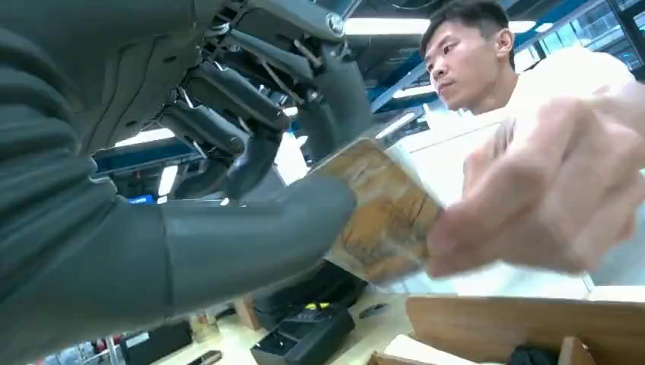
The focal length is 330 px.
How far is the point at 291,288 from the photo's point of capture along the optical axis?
63.1 centimetres

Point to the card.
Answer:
(380, 217)

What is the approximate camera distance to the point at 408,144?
1.024ft
